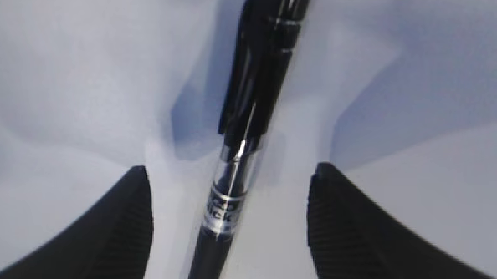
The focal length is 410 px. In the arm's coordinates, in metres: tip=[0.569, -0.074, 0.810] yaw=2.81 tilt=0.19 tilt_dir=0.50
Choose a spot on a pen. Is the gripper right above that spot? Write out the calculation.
Pen: at (251, 123)
Where the gripper would land: (228, 166)
Gap right in the picture ≈ 0.006 m
Gap up in the picture ≈ 0.016 m
Picture right, in the arm's axes = (cos(yaw), sin(yaw)) = (cos(2.81), sin(2.81)) = (-0.946, 0.326)
Picture up, in the arm's axes = (-sin(yaw), cos(yaw)) = (-0.326, -0.946)
Move = gap right × picture right + gap up × picture up = 0.006 × (-0.946, 0.326) + 0.016 × (-0.326, -0.946) = (-0.011, -0.013) m
Goal = tip + move = (0.569, -0.074) + (-0.011, -0.013) = (0.558, -0.087) m
Distance to move = √((-0.011)² + (-0.013)²) = 0.017 m
Lined up (within 0.02 m)? 0.017 < 0.02, so yes
